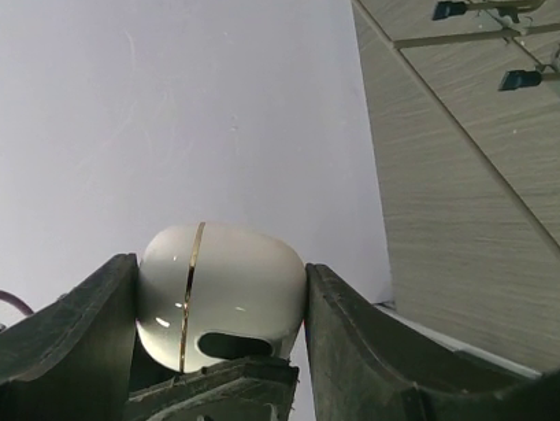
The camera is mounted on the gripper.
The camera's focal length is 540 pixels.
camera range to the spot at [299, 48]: 780 mm
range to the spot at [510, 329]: 527 mm
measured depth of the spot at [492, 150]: 511 mm
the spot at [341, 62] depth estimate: 798 mm
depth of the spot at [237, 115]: 756 mm
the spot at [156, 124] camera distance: 724 mm
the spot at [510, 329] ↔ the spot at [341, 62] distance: 446 mm
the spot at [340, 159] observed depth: 800 mm
